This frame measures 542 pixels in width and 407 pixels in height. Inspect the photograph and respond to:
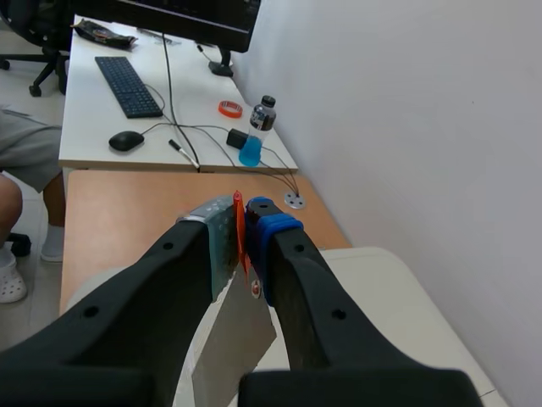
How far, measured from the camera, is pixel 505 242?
0.588m

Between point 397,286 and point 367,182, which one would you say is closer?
point 397,286

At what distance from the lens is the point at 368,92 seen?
863 mm

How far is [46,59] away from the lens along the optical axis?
2.114 m

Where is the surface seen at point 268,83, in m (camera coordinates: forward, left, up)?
(1.332, 0.033, 0.475)

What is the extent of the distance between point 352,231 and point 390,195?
0.555ft

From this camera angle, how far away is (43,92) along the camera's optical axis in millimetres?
2065

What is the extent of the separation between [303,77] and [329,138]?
0.257 m

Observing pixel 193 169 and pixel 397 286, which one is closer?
pixel 397 286

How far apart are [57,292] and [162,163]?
82.6 cm

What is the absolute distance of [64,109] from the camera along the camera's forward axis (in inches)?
37.11

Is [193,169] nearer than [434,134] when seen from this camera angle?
No

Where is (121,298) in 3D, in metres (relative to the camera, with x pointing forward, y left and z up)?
(0.067, 0.031, -0.020)

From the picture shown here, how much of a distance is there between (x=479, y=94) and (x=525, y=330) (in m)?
0.430

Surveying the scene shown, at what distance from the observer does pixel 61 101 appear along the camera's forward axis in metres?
2.061

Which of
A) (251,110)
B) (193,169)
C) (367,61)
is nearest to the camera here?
(367,61)

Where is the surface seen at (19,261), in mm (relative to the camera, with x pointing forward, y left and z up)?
(1330, 1043, -243)

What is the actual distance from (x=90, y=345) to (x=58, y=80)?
2.717 m

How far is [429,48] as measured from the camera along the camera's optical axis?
0.704 metres

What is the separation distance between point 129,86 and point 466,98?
3.304ft

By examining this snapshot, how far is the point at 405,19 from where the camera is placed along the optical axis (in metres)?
0.755

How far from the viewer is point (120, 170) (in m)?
0.870

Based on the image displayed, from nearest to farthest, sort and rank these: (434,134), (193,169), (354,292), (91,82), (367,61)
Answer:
(354,292), (434,134), (367,61), (193,169), (91,82)
